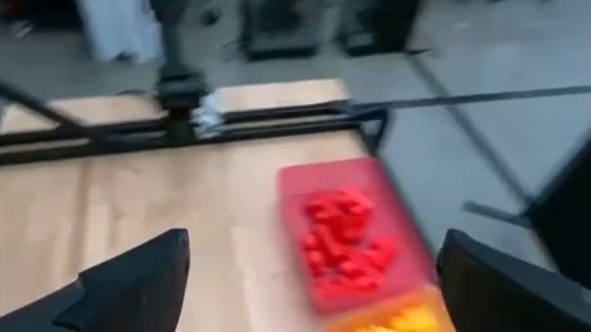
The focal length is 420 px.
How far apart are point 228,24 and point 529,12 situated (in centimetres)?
234.8

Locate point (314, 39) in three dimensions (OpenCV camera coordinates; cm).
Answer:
(11.4, -78.8, 265.3)

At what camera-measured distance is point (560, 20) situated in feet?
10.90

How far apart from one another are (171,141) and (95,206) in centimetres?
18.8

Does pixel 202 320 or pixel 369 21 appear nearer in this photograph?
pixel 202 320

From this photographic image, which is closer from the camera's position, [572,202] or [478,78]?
[572,202]

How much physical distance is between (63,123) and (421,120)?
197.7 centimetres

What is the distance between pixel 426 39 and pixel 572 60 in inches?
38.74

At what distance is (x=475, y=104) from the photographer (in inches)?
98.68

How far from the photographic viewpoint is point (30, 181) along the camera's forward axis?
730 mm

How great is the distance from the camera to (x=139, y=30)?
225.5cm

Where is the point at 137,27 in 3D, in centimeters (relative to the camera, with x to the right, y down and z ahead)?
(-85.4, -74.4, 224.0)

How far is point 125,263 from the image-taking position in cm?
8.1

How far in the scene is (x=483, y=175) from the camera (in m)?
2.11

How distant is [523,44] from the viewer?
3012 mm

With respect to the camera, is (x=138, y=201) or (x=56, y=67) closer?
(x=138, y=201)

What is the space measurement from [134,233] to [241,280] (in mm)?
196

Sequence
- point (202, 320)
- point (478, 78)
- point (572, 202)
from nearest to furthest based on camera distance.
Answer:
point (202, 320) < point (572, 202) < point (478, 78)

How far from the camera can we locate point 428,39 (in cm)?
295.0

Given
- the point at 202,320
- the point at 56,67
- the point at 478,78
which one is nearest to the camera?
the point at 202,320

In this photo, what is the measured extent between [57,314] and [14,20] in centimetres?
313.2

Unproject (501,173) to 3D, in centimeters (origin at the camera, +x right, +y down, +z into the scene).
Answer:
(102.0, 3.9, 213.2)

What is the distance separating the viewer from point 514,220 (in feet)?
6.32
